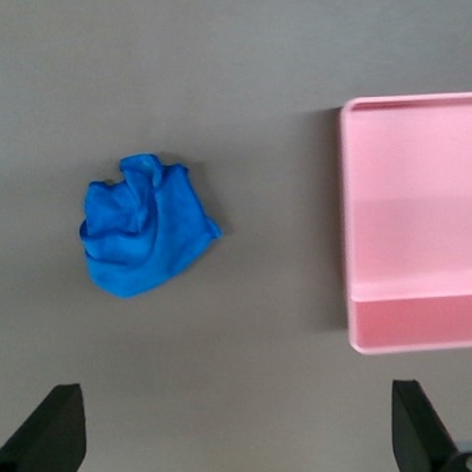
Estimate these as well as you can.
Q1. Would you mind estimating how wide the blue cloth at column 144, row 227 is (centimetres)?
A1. approximately 13.4 cm

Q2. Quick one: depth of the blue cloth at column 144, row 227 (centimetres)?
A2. approximately 55.0 cm

